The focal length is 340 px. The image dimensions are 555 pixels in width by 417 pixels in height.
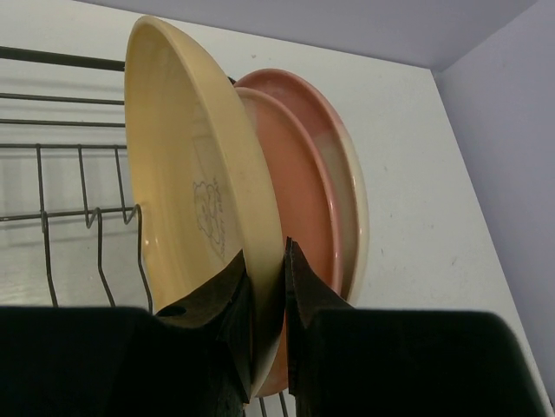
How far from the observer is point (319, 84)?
50.5 cm

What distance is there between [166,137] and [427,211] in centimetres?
44.1

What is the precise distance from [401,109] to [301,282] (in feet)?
1.830

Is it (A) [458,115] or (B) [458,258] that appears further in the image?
(A) [458,115]

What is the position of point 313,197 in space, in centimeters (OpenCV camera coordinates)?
(1.5, -0.5, 18.2)

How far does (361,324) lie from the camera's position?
0.033 meters

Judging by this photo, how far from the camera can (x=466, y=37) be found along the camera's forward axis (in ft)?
1.942

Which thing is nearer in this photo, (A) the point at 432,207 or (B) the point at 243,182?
(B) the point at 243,182

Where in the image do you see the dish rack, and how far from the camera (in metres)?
(87,217), 0.298 metres

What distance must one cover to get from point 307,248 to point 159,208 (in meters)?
0.125

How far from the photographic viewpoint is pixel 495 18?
55.9cm

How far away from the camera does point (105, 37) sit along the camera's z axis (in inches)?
14.36

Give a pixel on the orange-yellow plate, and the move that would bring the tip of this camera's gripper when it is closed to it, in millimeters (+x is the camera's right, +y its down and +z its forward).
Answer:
[191, 174], offset (-51, -38, 56)

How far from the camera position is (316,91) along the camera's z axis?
19.0 centimetres

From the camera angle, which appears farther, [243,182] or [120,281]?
[120,281]

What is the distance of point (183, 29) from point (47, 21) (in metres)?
0.142

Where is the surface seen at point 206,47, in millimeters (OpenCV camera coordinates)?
(-98, -200, 427)

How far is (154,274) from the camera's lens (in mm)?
252

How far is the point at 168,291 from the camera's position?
0.248 metres
